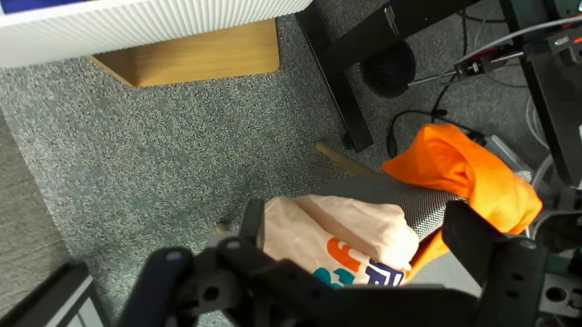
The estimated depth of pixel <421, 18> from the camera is 60.5 cm.
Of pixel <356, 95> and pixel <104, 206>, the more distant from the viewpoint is pixel <356, 95>.
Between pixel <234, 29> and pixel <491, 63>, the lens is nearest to pixel <491, 63>.
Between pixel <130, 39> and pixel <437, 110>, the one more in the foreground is pixel <130, 39>.
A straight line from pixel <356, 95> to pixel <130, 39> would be 86.5 cm long.
